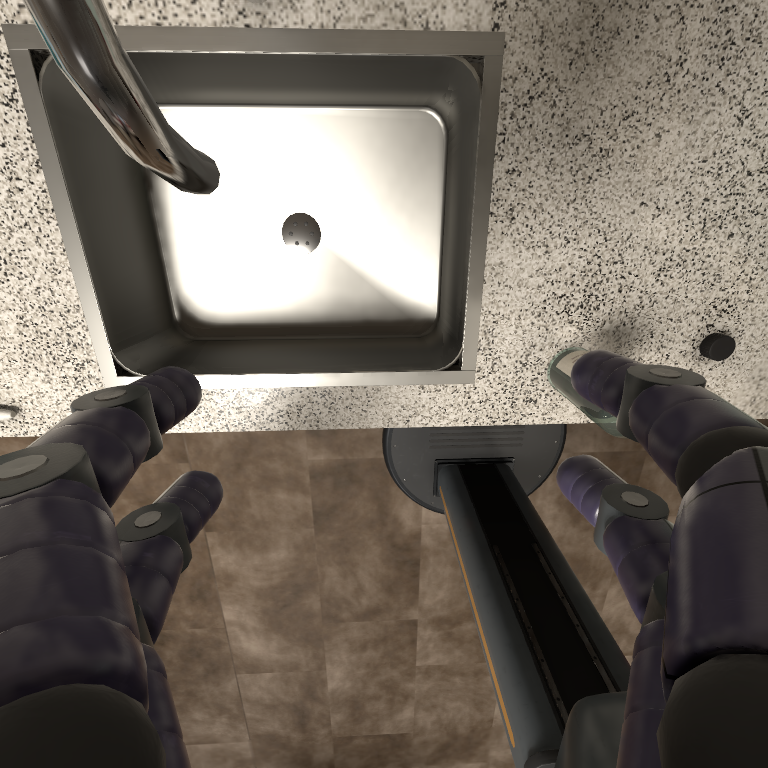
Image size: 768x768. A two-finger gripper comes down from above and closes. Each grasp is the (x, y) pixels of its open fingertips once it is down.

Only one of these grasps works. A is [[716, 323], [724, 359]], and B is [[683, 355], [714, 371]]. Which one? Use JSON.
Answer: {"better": "A", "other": "slips"}

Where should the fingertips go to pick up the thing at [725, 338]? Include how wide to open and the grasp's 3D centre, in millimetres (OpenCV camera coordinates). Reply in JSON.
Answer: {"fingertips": [[700, 365], [726, 325]], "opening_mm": 54, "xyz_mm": [406, -47, 483]}

